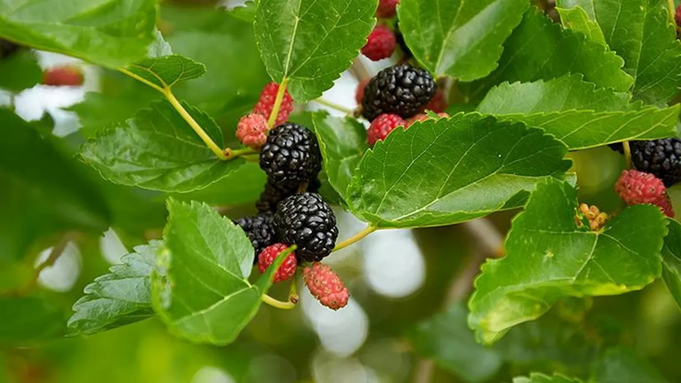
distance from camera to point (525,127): 31.7 centimeters
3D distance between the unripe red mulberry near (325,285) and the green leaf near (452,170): 4.4 centimeters
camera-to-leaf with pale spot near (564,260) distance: 31.9 centimeters
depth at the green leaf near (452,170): 32.7 centimeters
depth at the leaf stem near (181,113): 35.0 centimeters
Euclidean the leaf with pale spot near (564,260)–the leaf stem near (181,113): 11.1 centimeters
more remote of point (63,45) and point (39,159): point (39,159)
